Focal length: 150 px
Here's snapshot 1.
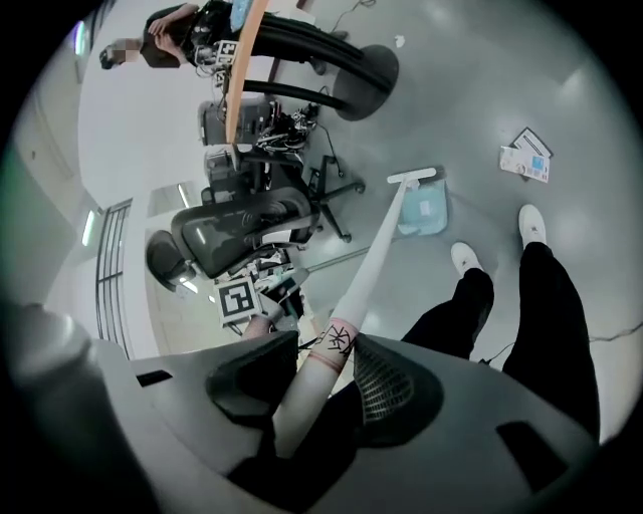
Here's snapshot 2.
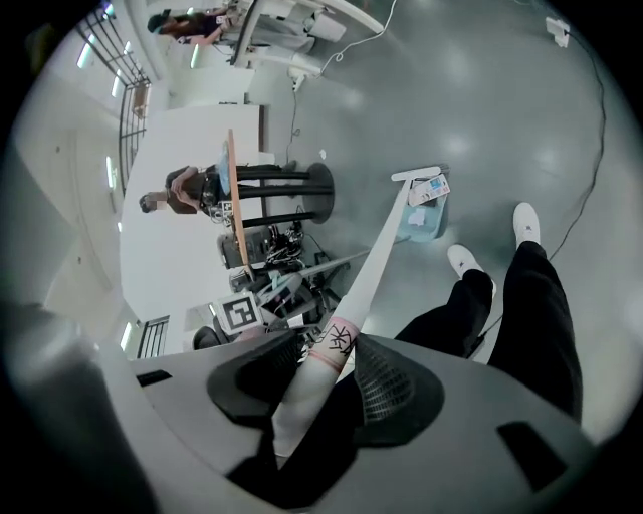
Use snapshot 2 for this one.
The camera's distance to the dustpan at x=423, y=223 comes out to 625 mm.
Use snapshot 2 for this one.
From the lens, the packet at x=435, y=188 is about 545 mm away.
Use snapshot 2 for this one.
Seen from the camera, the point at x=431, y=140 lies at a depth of 510 mm.
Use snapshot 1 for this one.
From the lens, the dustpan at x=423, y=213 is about 633 mm away.
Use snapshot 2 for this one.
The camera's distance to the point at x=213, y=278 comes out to 3117 mm.
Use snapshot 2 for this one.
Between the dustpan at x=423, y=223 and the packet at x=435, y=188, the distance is 169 mm.
